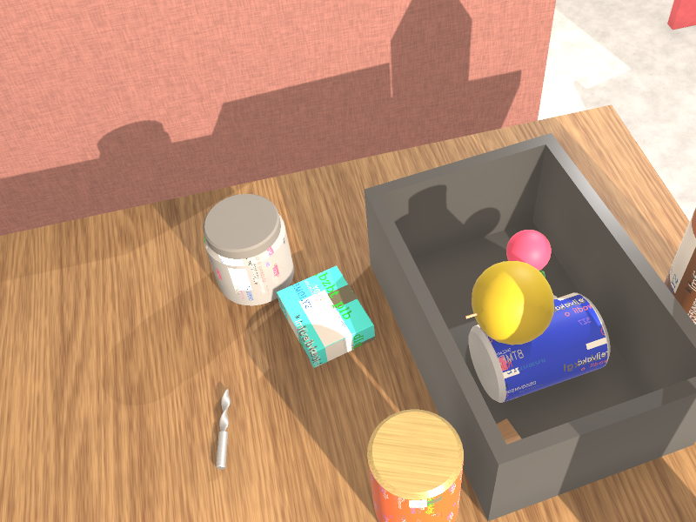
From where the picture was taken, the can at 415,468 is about 23.0 inches away.
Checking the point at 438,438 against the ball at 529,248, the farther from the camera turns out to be the ball at 529,248.
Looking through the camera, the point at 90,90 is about 40.9 inches away.
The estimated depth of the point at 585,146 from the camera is 36.6 inches.
